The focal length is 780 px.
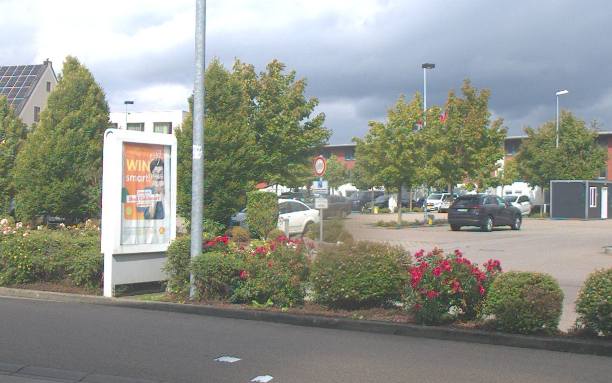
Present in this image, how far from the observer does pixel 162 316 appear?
10.6 metres

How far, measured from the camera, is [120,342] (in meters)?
8.65

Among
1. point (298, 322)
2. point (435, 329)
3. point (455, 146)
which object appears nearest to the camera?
point (435, 329)

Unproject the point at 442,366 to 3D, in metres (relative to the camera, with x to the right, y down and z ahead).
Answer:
(1.30, 1.58, 7.52)

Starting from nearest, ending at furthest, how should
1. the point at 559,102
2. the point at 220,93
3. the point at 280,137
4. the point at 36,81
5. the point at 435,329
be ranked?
the point at 435,329
the point at 220,93
the point at 280,137
the point at 559,102
the point at 36,81

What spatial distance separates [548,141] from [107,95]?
31.4 m

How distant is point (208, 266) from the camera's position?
37.4ft

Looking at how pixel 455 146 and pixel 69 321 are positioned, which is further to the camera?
pixel 455 146

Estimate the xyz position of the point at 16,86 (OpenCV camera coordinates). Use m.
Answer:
(-29.40, -10.16, 77.33)

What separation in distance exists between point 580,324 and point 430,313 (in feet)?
5.45

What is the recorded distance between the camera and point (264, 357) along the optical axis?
25.8 ft

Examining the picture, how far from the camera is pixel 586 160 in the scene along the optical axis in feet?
188

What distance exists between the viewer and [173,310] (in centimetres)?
1102

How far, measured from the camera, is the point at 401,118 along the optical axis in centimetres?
3865

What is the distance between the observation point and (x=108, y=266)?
1290cm

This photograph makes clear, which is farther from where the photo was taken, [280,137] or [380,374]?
[280,137]

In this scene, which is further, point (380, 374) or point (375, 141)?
point (375, 141)

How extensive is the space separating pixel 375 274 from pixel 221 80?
17.7 m

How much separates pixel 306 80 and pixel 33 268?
66.7ft

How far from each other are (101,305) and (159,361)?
13.7 feet

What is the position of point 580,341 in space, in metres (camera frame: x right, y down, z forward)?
(2.91, 1.52, 8.50)

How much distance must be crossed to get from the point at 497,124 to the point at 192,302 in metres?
34.4

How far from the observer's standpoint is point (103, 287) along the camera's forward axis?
1344 centimetres
